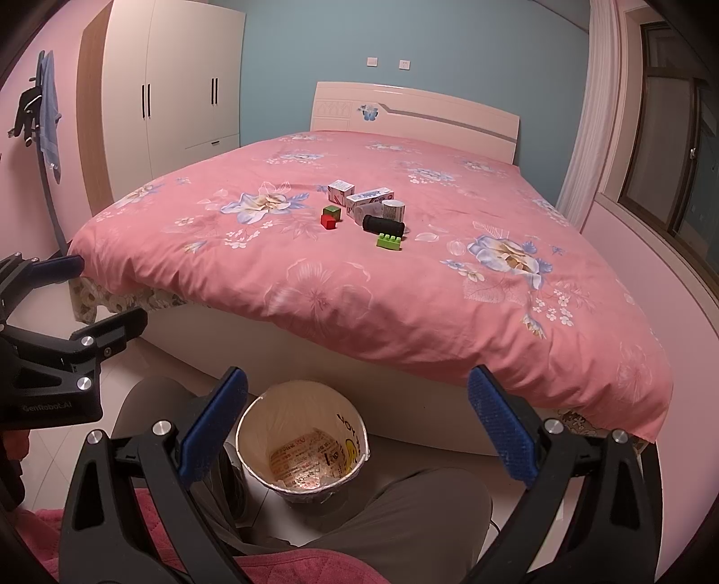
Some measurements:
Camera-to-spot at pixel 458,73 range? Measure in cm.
158.9cm
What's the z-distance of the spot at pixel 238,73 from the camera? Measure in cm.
191.9cm
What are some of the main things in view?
Bed, wardrobe, bin, toy blocks, small boxes, window, curtain
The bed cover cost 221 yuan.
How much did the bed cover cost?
The bed cover cost 221 yuan.
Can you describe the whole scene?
This is a bedroom with a large bed under a pink floral cover, and a small group of objects rests on top of it. A pale wardrobe stands against a blue wall, with a window and curtain on the right. A bin sits on the floor in front of the bed, between a seated person's legs, with black gripper parts at the edges of the view.
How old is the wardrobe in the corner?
The photo can't show how old the wardrobe is.
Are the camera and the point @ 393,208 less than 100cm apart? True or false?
true
